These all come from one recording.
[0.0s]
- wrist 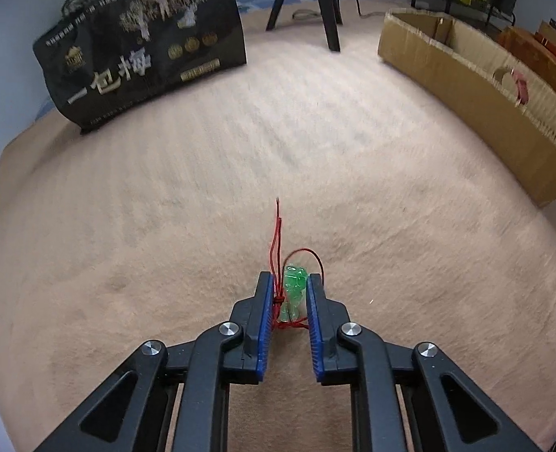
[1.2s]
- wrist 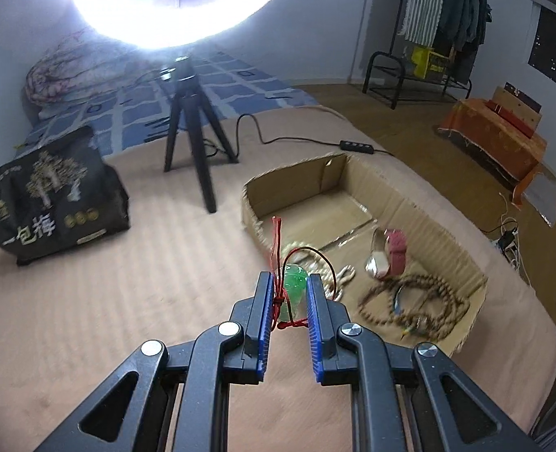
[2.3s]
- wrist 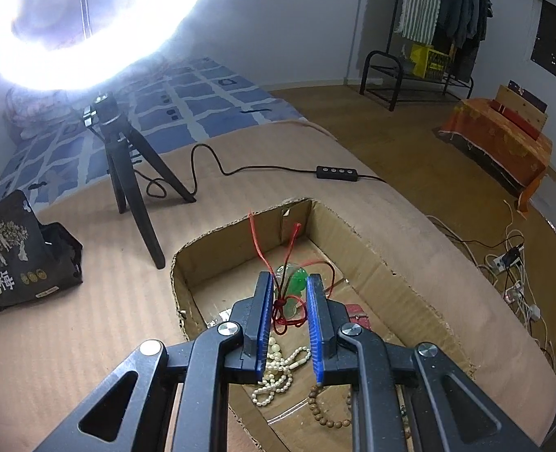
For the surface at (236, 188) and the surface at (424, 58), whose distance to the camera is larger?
the surface at (424, 58)

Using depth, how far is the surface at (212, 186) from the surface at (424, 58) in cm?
roughly 195.8 cm

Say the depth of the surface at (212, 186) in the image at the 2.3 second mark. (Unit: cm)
roughly 37.9 cm

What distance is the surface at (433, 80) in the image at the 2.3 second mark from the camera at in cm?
roughly 152.2 cm

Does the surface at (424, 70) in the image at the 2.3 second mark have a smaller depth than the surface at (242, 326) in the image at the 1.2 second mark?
no

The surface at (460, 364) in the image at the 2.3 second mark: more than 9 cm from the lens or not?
yes

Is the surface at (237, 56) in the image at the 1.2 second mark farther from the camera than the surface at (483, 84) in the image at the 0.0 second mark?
yes

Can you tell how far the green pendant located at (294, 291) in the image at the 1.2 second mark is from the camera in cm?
roughly 11.8 cm

